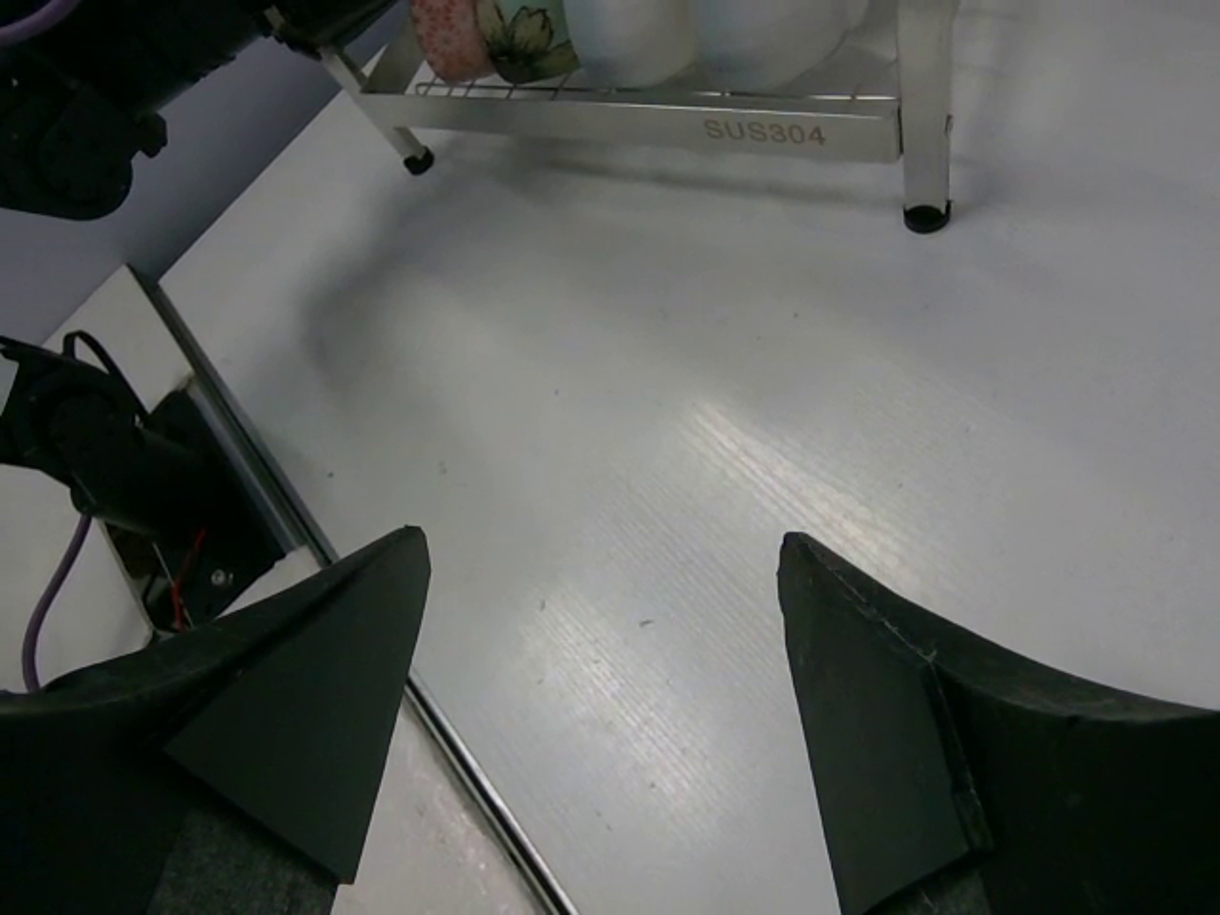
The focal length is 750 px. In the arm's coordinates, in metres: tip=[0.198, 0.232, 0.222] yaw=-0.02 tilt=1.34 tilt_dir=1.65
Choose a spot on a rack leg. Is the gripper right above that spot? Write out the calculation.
Rack leg: pixel (929, 27)
Spot straight below the gripper: (804, 690)
Gap right in the picture: about 0.094 m
Gap up in the picture: about 0.232 m
Picture right, in the arm's axes = (cos(yaw), sin(yaw)) = (cos(-0.02), sin(-0.02)) = (1.000, -0.020)
Picture up, in the arm's axes = (-sin(yaw), cos(yaw)) = (0.020, 1.000)
Move = gap right * picture right + gap up * picture up = 0.094 * (1.000, -0.020) + 0.232 * (0.020, 1.000) = (0.099, 0.230) m
Target = tip + move = (0.198, 0.232) + (0.099, 0.230) = (0.297, 0.462) m
Length of the move = sqrt(0.099^2 + 0.230^2) = 0.250 m
Lined up (within 0.02 m)? 0.250 >= 0.02, so no
